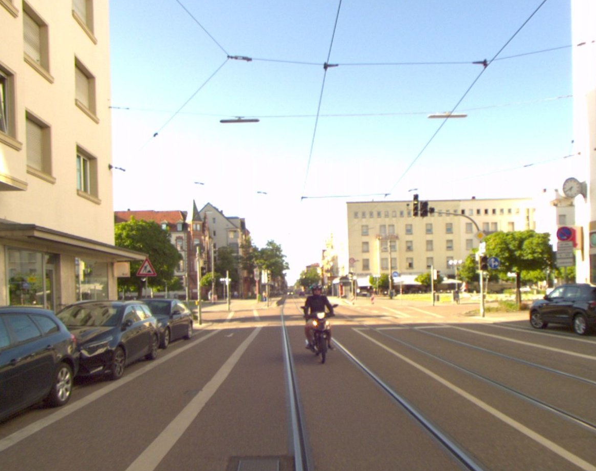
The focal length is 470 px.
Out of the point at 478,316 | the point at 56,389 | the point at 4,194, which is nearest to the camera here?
the point at 56,389

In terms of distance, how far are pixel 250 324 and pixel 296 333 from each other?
581 centimetres

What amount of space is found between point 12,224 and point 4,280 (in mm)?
1632

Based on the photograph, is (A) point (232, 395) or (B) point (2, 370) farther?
(A) point (232, 395)

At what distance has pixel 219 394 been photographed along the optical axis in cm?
741

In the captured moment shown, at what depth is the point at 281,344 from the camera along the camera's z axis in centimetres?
1412

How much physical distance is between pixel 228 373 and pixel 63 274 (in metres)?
8.86

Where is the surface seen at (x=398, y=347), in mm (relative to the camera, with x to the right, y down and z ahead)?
(2783, 3155, 12741)

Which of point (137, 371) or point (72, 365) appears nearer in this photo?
point (72, 365)

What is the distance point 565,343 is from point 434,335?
3.92 metres

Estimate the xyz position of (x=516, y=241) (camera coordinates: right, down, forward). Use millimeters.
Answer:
(11992, 457, 26058)

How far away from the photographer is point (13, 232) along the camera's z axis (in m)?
11.7

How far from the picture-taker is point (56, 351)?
642 centimetres

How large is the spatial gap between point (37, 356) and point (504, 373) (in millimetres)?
8035

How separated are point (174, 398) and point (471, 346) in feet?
28.4

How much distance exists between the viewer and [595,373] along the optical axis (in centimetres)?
854

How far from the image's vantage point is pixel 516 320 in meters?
20.6

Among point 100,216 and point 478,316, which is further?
point 478,316

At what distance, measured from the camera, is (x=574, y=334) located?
49.1ft

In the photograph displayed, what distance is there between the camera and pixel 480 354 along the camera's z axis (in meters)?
11.4

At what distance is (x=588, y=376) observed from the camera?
8.32 meters

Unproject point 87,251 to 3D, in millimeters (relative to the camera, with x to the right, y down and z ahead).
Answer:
(-6843, 571, 15105)

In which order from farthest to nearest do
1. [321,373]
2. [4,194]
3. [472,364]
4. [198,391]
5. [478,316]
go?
[478,316]
[4,194]
[472,364]
[321,373]
[198,391]
